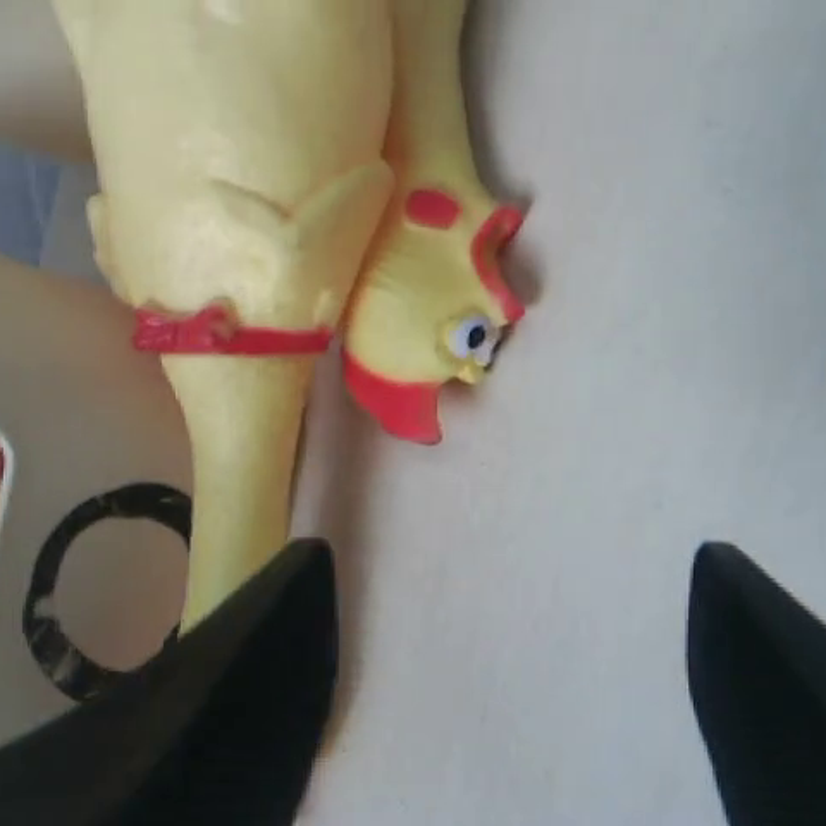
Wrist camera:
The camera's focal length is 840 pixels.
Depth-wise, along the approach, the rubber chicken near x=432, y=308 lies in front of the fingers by 0.12 m.
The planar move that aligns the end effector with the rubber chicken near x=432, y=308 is 0.02 m to the left and 0.01 m up.
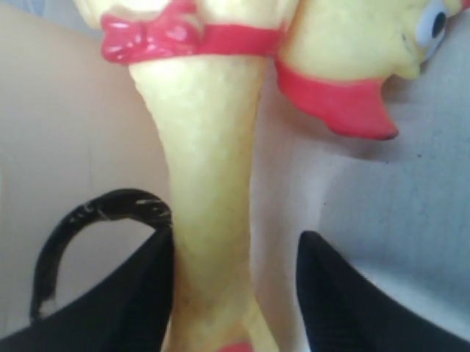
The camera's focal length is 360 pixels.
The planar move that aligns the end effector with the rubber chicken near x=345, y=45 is 0.03 m to the right and 0.07 m up.
